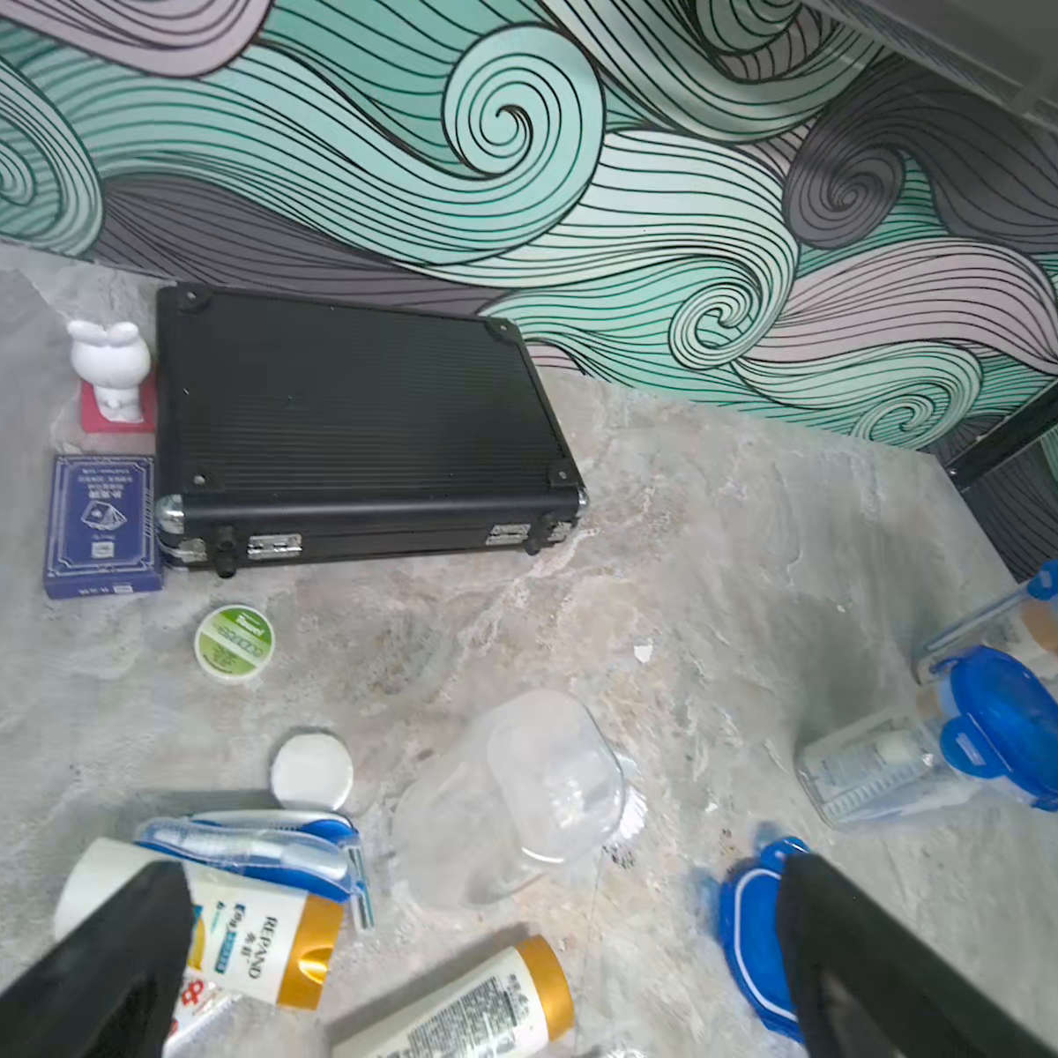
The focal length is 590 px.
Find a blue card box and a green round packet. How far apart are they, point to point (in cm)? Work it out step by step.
Blue card box: pixel (101, 525), depth ≈ 36.4 cm
Green round packet: pixel (234, 642), depth ≈ 36.5 cm
Offset across the image ≈ 10.5 cm
Depth offset = 36.5 - 36.4 = 0.1 cm
Total distance = sqrt(offset across the image^2 + depth offset^2) = sqrt(10.5^2 + 0.1^2) = 10.5 cm
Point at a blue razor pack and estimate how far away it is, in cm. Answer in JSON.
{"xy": [251, 843], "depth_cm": 28.5}
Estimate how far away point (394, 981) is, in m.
0.313
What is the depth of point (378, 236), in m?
0.537
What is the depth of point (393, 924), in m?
0.325
